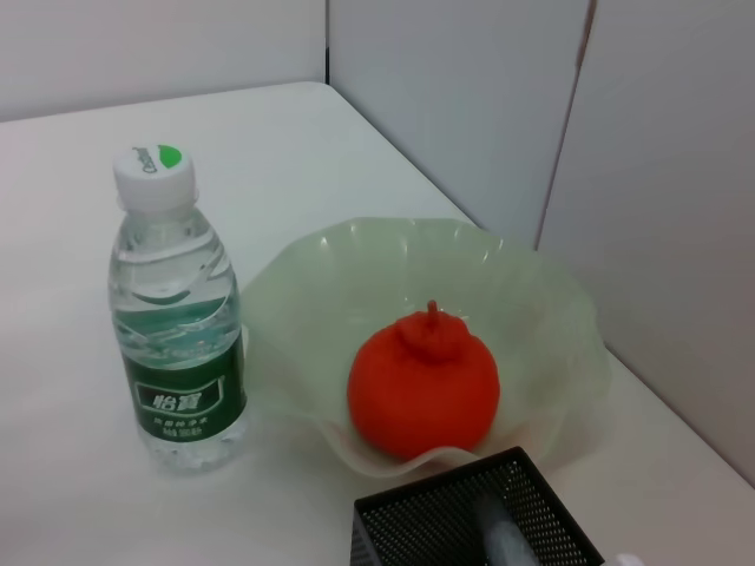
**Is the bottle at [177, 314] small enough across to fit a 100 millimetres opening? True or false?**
True

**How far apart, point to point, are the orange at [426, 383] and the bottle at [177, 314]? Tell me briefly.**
Best guess: 137 millimetres.

